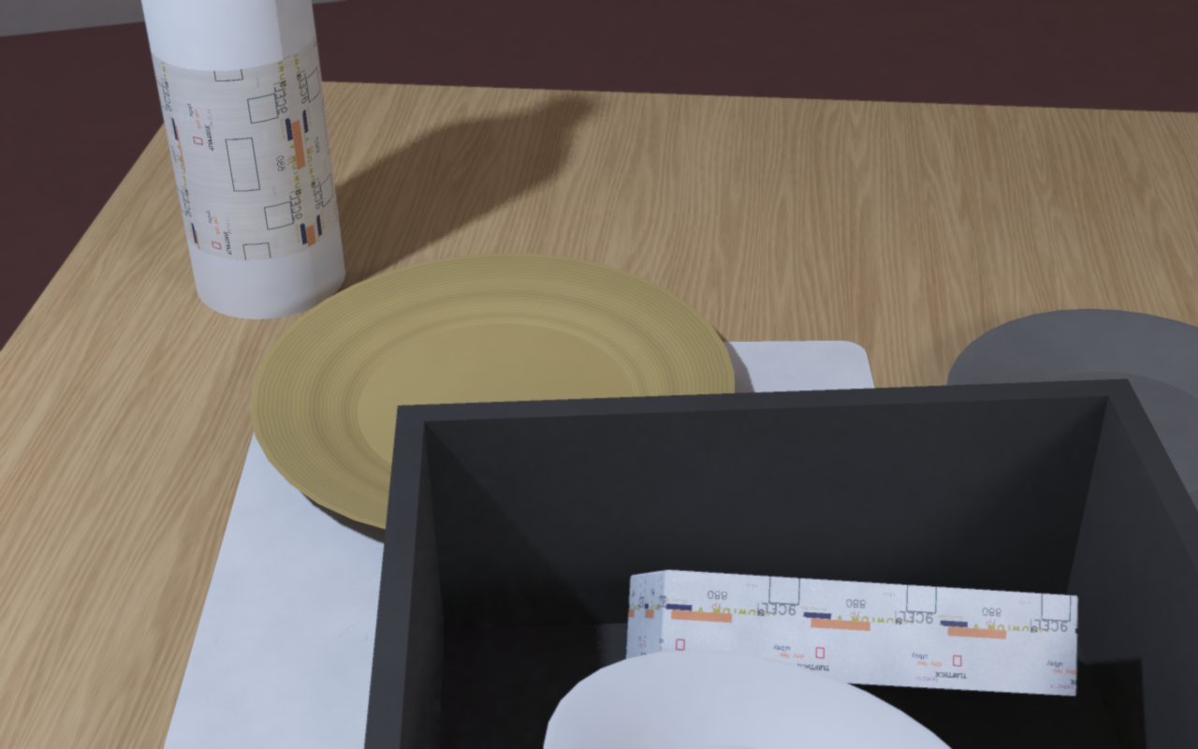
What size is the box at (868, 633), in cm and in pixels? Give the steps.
Actual size ≈ 17.3 cm
Edges: (628, 618), (1076, 646)
Size in the image = √((1076 - 628)² + (646 - 618)²) = 449 px
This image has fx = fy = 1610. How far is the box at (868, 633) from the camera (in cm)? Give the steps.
Distance = focal length · actual size / size in the image = 1610 · 17.3 / 449 = 62.0 cm
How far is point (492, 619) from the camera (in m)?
0.71
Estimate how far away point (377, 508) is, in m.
0.76
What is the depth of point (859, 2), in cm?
348.6
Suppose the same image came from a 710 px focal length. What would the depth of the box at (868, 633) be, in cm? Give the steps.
Distance = focal length · actual size / size in the image = 710 · 17.3 / 449 = 27.4 cm
